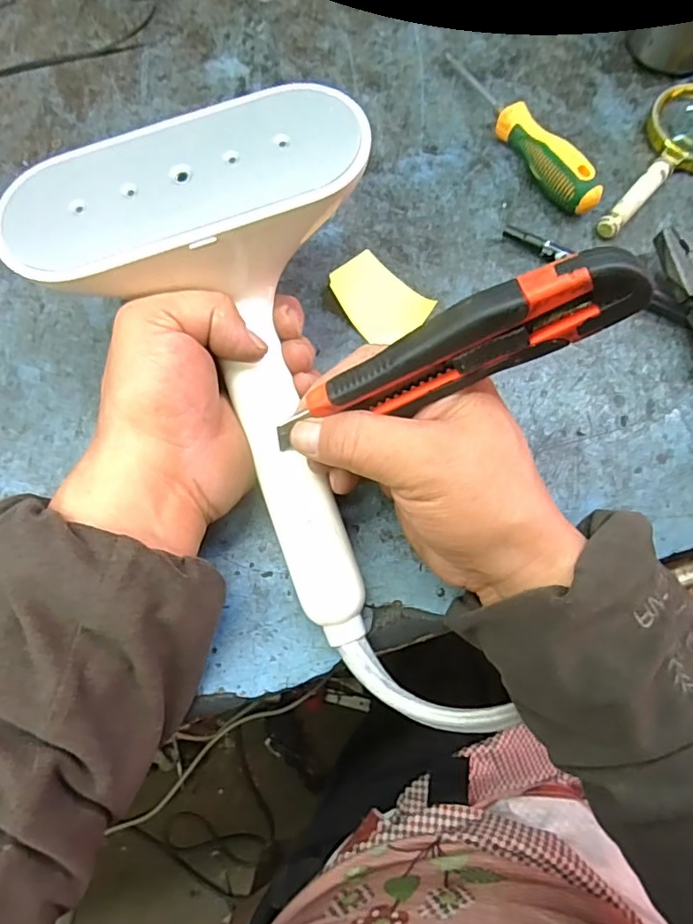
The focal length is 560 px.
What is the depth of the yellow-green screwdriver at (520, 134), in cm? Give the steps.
Opposite edges: (445, 55), (596, 206)
Actual size across the line of sight ≈ 14.1 cm
Size in the image = √((596 - 445)² + (206 - 55)²) = 214 px
Depth = focal length × actual size / size in the image = 560 × 14.1 / 214 = 36.9 cm
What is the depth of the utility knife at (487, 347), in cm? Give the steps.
Opposite edges: (278, 428), (642, 266)
Actual size across the line of sight ≈ 16.7 cm
Size in the image = √((642 - 278)² + (428 - 266)²) = 398 px
Depth = focal length × actual size / size in the image = 560 × 16.7 / 398 = 23.5 cm
